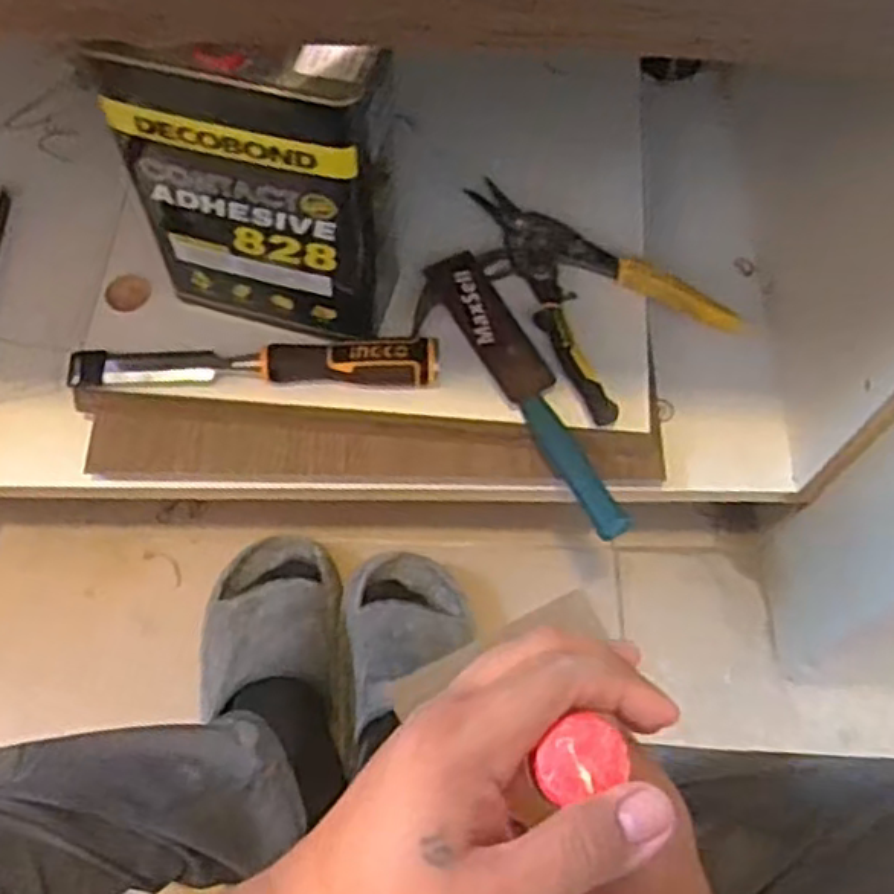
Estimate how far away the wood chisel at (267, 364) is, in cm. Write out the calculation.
Opposite edges: (68, 364), (437, 362)
True size ≈ 27.5 cm
Apparent size = √((437 − 68)² + (364 − 362)²) = 369 px
Focal length ≈ 930 px
Depth = focal length × true size ÷ apparent size = 930 × 27.5 ÷ 369 = 69.3 cm
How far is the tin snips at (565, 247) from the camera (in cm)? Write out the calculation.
Opposite edges: (464, 191), (741, 324)
True size ≈ 24.7 cm
Apparent size = √((741 − 464)² + (324 − 191)²) = 307 px
Depth = focal length × true size ÷ apparent size = 930 × 24.7 ÷ 307 = 74.8 cm
